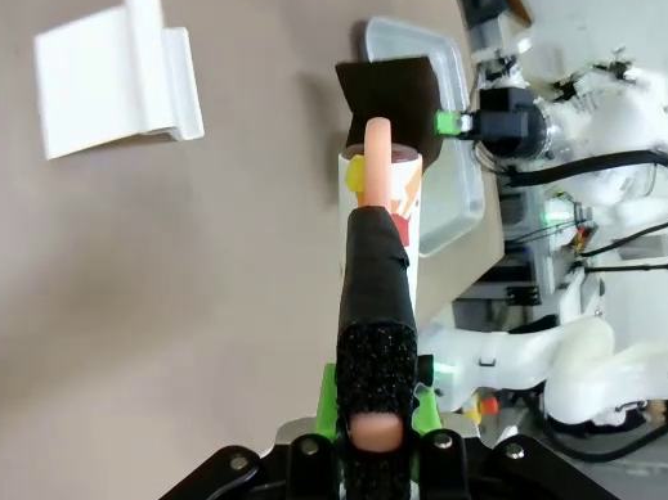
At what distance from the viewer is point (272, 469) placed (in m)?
0.095

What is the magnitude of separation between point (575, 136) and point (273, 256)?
43.2cm

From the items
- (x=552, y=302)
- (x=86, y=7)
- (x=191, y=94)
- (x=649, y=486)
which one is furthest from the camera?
(x=649, y=486)

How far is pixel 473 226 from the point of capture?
2.702 ft

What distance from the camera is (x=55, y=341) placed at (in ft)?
1.026

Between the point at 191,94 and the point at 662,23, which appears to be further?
the point at 662,23

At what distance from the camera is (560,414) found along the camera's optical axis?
2.315 feet

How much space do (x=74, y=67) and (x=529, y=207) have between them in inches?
76.62

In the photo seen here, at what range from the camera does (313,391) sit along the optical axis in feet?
1.735

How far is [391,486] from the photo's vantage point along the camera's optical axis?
0.108 m

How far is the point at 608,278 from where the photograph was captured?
10.937 feet

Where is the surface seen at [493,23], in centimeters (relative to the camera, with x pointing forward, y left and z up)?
(313.0, -121.6, 172.0)

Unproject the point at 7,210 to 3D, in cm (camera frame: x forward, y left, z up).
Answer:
(28.6, 24.2, 2.8)

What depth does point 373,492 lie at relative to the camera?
10.8 centimetres

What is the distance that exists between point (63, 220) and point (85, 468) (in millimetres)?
204

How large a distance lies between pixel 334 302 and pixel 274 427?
16.6cm

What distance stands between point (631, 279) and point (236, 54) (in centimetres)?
372.4

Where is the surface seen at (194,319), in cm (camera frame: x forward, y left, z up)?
(41.4, 12.8, -6.4)

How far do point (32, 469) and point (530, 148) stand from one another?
0.621 metres

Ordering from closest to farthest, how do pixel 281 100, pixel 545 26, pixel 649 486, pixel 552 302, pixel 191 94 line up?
pixel 191 94
pixel 281 100
pixel 552 302
pixel 649 486
pixel 545 26

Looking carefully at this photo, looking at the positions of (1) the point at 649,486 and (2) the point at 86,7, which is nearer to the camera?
(2) the point at 86,7

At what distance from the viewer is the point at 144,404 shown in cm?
36.9

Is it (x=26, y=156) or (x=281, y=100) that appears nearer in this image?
(x=26, y=156)
